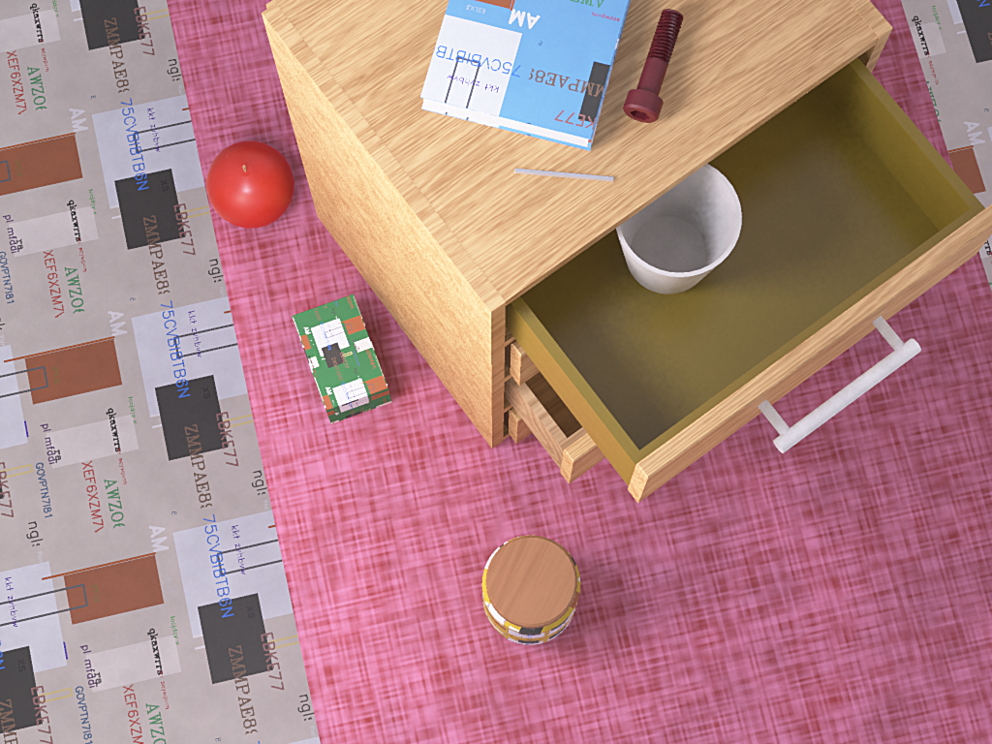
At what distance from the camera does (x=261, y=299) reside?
5.594 ft

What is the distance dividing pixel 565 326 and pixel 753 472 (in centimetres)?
37.0

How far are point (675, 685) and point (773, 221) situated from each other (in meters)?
0.445

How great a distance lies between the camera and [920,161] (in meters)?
1.334

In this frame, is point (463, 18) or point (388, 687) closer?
point (463, 18)

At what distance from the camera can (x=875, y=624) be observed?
1633 millimetres

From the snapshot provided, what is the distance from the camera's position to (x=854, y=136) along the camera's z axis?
139.8cm

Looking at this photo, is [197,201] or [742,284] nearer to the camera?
[742,284]

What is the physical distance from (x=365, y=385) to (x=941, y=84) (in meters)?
1.216

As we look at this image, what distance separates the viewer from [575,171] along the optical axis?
4.215ft

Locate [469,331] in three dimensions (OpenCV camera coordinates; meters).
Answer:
(-0.019, -0.029, 1.386)

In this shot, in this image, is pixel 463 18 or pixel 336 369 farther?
pixel 336 369

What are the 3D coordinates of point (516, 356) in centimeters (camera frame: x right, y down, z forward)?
(1.5, -1.1, 139.0)

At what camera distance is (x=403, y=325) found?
5.490 ft

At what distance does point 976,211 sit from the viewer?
1.310 metres

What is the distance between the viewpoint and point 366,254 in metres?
1.599

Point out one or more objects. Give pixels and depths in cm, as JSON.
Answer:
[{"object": "bolt", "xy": [654, 70], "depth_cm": 128.1}, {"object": "jar", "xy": [530, 589], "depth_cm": 153.2}]

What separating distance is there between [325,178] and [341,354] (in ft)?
0.561
